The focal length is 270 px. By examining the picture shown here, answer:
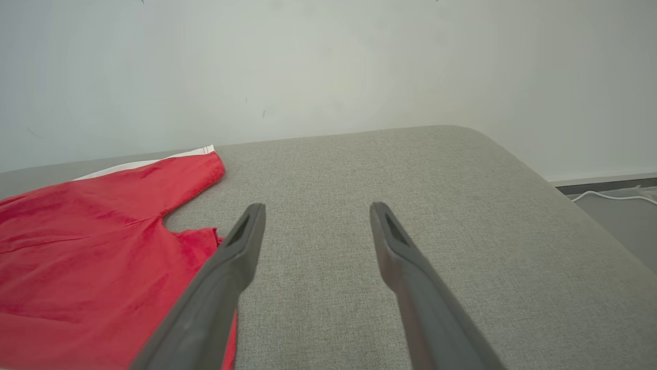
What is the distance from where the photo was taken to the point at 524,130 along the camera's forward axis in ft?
2.174

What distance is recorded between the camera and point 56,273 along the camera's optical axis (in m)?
0.234

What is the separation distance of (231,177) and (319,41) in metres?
0.339

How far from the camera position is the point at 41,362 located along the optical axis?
17.0cm

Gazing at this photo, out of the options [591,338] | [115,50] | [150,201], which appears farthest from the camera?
[115,50]

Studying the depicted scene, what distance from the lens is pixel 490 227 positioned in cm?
27.3

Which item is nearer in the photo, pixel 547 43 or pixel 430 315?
pixel 430 315

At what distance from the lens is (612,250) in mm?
245

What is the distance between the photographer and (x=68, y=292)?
222mm

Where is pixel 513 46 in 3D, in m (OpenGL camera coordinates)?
(0.396, 0.297, -0.551)

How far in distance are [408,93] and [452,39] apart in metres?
0.133

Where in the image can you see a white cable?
(621, 199)

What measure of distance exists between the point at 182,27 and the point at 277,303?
53.6 cm

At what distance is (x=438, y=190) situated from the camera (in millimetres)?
322

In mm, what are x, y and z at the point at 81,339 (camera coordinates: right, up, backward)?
(-183, -115, -184)

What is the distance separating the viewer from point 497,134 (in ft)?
2.175

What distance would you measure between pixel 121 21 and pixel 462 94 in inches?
28.27

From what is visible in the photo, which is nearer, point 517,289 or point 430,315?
point 430,315
